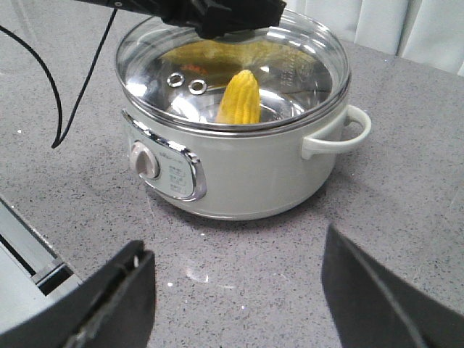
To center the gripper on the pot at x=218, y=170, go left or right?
Left.

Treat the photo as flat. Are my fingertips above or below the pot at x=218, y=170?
Below.

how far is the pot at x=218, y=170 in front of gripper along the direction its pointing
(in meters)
0.199 meters.

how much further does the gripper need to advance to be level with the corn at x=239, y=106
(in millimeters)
294 millimeters.

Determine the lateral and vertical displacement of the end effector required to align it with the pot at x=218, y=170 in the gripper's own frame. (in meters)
0.014 meters to the left, 0.045 meters down.

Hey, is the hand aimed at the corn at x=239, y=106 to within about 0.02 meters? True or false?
True.

